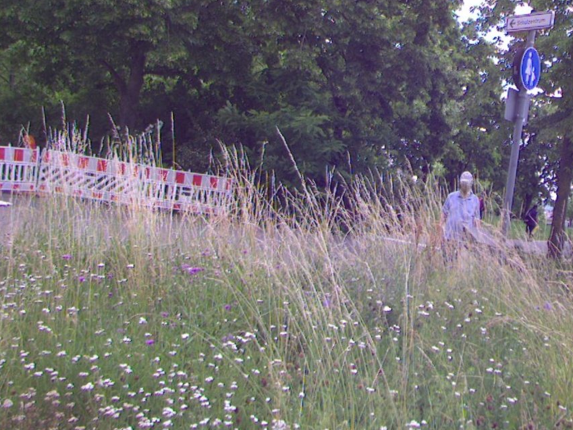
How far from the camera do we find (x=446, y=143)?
19.2m

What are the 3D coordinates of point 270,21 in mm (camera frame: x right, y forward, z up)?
(-353, 16953, 4686)

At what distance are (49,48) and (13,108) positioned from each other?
2381mm

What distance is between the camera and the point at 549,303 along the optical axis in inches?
217

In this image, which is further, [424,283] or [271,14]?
[271,14]

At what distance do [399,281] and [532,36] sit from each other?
2914 mm

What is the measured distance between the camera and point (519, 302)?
5075 millimetres

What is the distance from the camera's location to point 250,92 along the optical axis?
59.1ft

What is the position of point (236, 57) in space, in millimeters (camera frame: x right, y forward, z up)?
(-1251, 17827, 3968)

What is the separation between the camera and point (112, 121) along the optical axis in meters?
19.7

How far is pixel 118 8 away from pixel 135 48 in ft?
13.1

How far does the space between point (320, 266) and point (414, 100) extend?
15.1 meters

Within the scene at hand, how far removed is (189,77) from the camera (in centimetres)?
2028

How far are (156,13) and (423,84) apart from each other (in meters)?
7.02

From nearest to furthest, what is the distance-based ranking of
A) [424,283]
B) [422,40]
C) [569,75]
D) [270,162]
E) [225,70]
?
[424,283] < [569,75] < [270,162] < [225,70] < [422,40]

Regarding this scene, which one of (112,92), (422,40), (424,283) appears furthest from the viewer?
(112,92)

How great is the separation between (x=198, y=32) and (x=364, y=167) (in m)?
5.49

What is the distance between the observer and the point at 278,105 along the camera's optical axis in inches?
709

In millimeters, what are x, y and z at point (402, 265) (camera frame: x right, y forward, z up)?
(866, 4930, -368)

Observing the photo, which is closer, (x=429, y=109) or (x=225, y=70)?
(x=225, y=70)

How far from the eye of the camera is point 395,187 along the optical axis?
2024 centimetres

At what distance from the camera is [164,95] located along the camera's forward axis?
2024 cm

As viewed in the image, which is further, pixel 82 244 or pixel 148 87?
pixel 148 87
